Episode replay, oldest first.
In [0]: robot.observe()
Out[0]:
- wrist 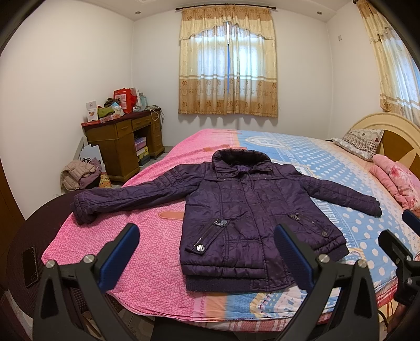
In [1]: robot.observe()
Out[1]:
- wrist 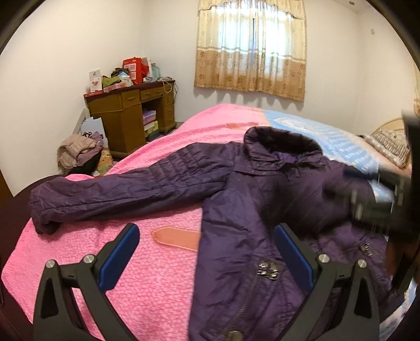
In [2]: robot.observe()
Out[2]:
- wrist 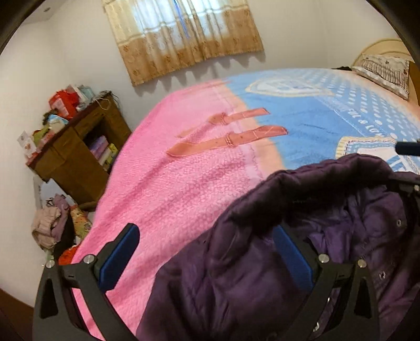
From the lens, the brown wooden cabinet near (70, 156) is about 89.0 centimeters away.
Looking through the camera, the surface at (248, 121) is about 37.1 centimeters away.
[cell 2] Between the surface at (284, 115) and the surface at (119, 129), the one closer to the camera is the surface at (284, 115).
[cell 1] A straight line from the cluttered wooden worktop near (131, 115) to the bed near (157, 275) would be 152.3 centimeters long.
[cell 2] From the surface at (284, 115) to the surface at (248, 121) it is 9.9 centimeters.
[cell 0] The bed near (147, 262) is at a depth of 30.6 centimeters.
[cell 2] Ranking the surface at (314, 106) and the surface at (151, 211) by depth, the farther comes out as the surface at (314, 106).
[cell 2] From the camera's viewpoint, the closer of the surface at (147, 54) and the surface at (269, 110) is the surface at (269, 110).
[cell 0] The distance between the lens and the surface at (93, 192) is 39.4 centimeters.
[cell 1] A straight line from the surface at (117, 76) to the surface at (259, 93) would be 166.7 centimeters long.
